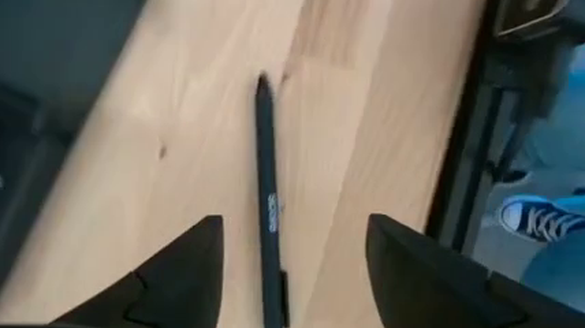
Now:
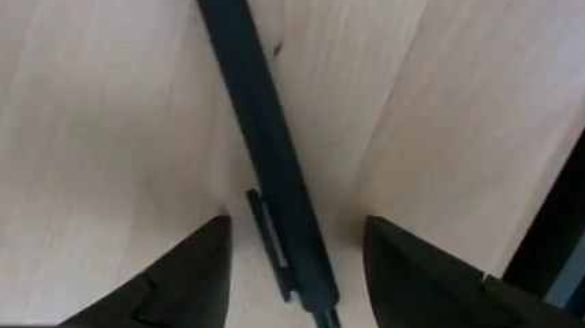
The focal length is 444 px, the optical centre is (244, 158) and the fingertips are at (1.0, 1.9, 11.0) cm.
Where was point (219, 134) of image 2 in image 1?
[256, 258]
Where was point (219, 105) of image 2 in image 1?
[255, 239]
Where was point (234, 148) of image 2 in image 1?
[260, 263]
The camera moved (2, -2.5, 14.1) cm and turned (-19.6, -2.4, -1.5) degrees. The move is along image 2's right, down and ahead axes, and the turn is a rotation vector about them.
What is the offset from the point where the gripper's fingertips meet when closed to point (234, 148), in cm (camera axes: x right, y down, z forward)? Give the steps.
Match in image 1: (260, 263)
Lens distortion: small
Corrected for the turn = (260, 263) rotated by (19.6, 2.4, 1.5) degrees = (278, 110)
Shift in x = 278 - 234 = 44 px
Pixels from centre = 278 - 244 = 34 px
Depth = (focal length * move right - pixels from centre * move ahead) / shift = (444 * 2 - 34 * 14.1) / 44 = (888 - 479.4) / 44 = 408.6 / 44 = 9.3 cm
Right of the camera = (x - centre x) * depth / focal length = (234 - 244) * 9.3 / 444 = -0.2 cm
Down from the camera = (y - centre y) * depth / focal length = (148 - 158) * 9.3 / 444 = -0.2 cm
From the fingertips = (right, down, depth) - fingertips = (-0.2, -0.2, 9.3) - (1.0, 1.9, 11.0) = (-1.2, -2.1, -1.7) cm
Between the fingers? no
